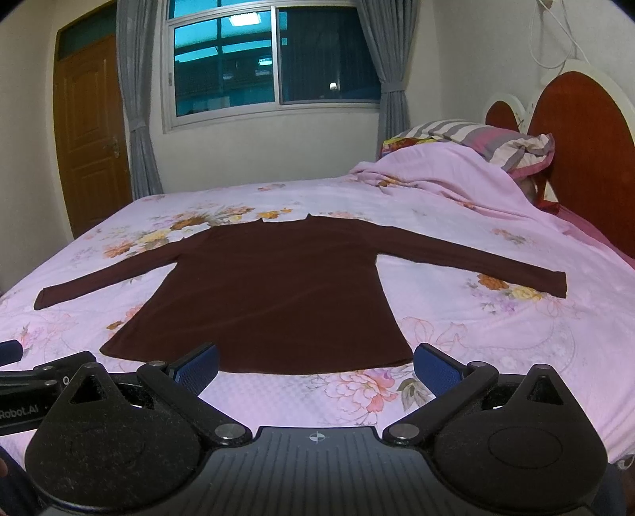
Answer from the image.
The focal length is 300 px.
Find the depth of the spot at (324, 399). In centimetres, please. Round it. Around 29 centimetres.
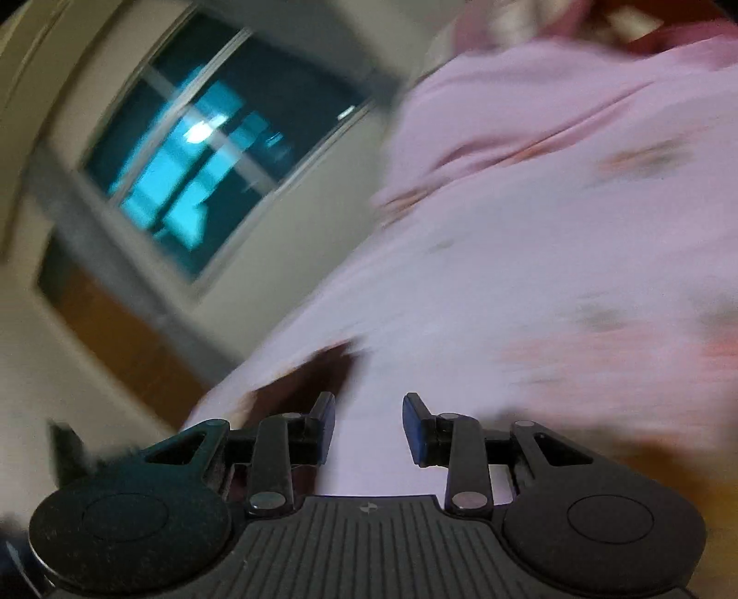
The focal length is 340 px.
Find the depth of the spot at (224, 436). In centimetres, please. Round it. Around 8 centimetres.
